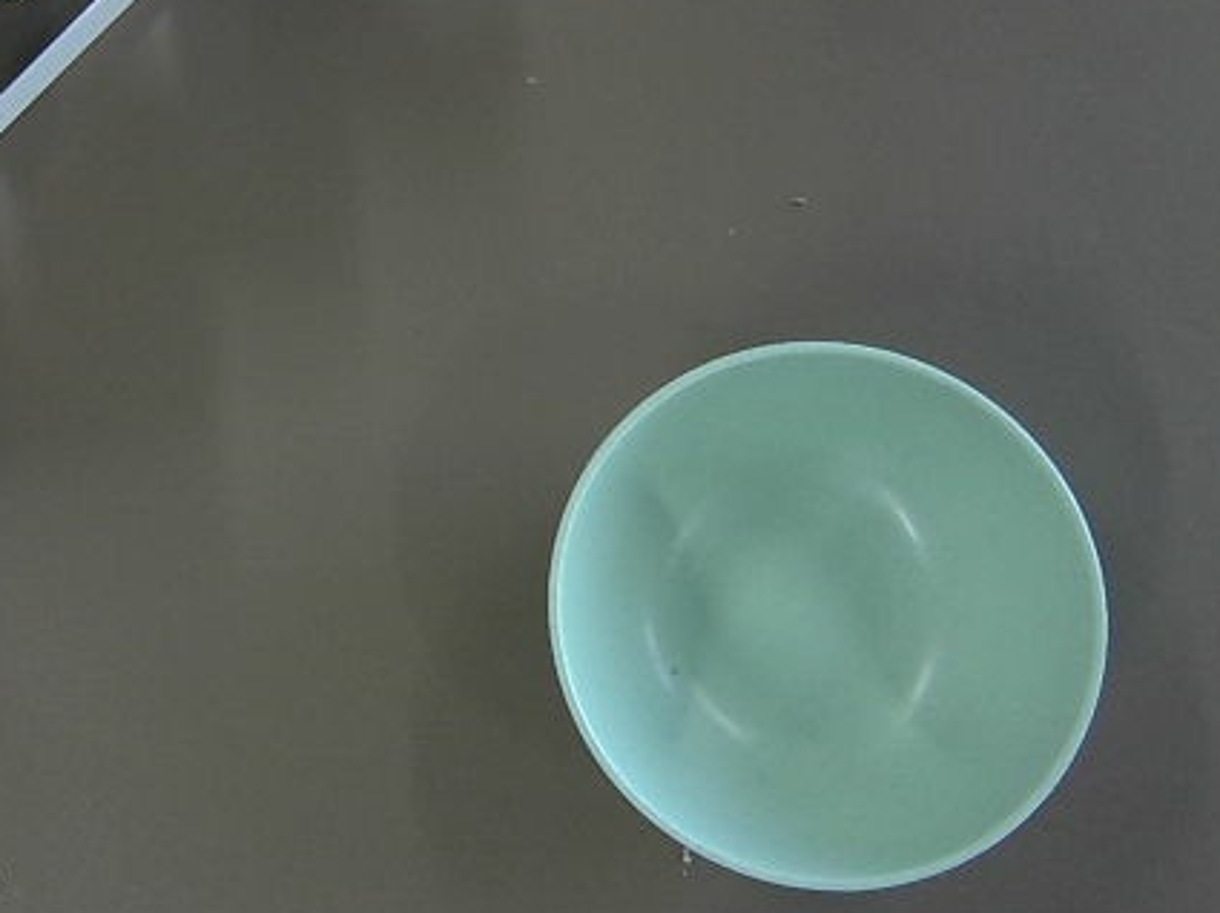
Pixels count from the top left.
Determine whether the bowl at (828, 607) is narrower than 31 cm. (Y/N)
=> Y
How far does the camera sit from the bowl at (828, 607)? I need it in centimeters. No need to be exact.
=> 38 cm
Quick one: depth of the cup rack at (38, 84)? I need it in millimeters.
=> 438 mm
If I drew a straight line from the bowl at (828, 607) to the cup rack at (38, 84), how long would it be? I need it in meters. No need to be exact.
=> 0.30 m
